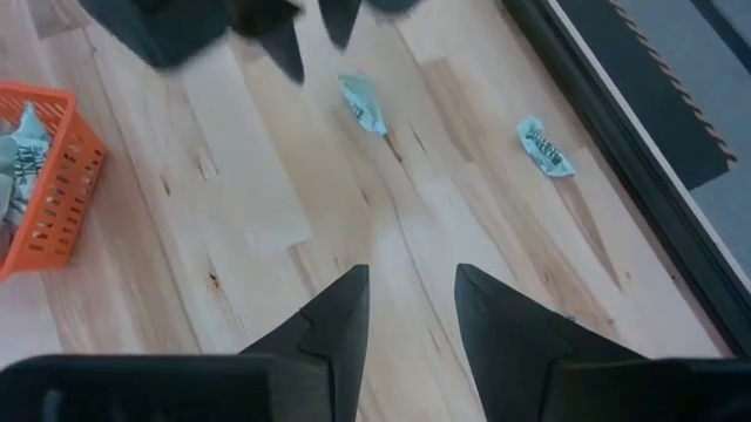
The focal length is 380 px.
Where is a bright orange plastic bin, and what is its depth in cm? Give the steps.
Position in the image: (53, 217)
Edge pixels: (52, 89), (52, 267)
Span in the image = 267 - 89 = 178 px
Real span ~ 10.9 cm
Depth = focal length * real span / span in the image = 380 * 10.9 / 178 = 23.3 cm
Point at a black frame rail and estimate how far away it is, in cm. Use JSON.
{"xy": [716, 285], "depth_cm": 25.8}
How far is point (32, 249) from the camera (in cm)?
21.3
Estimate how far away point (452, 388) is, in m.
0.248
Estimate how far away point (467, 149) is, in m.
0.289
